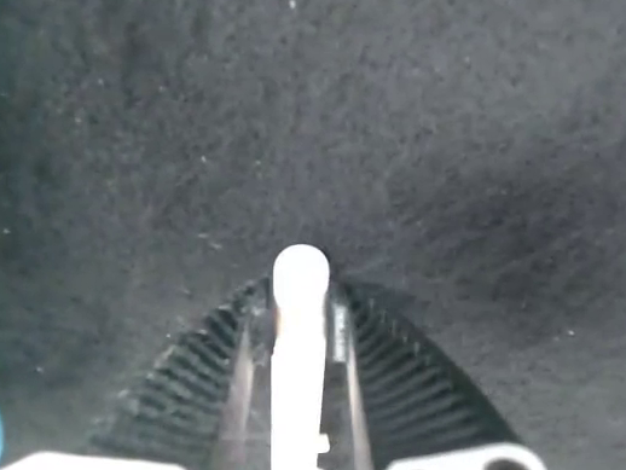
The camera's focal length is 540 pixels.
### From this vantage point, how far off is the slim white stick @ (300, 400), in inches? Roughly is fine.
That's 5 inches.

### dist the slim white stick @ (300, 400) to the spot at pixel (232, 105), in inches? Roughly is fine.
I'd say 3 inches.

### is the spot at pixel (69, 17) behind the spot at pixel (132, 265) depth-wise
no

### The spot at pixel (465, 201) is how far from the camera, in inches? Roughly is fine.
Approximately 4 inches.

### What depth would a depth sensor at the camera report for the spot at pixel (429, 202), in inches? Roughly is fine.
Looks like 4 inches.

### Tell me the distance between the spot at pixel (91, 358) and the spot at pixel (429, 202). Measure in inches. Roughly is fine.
Looks like 4 inches.

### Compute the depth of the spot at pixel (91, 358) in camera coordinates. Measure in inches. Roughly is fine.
Depth: 6 inches.

